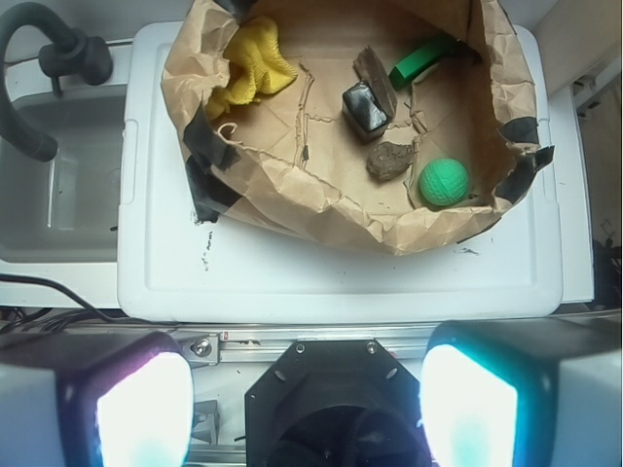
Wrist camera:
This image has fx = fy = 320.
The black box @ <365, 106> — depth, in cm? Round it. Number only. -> 25
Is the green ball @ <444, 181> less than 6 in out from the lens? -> No.
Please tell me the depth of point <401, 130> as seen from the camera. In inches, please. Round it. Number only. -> 12
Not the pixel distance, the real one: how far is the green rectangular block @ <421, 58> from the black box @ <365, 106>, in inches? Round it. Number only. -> 3
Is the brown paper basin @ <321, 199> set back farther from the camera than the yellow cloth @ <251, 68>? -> No.
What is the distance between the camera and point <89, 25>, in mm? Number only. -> 292
